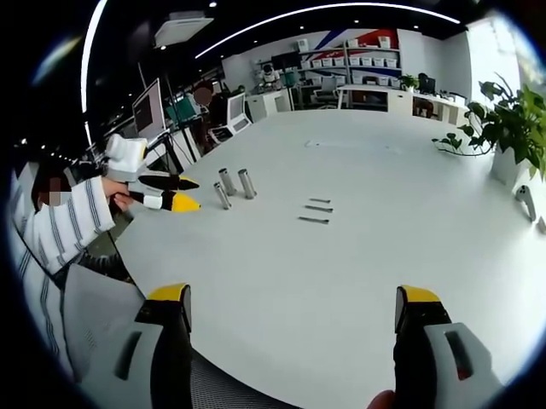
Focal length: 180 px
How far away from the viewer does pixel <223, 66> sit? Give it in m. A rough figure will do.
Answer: 4.36m
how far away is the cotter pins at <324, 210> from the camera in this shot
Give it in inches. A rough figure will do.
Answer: 12in
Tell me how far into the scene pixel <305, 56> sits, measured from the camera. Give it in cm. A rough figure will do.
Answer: 391cm
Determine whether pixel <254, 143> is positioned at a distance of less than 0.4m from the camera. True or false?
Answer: false
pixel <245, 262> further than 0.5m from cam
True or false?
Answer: false
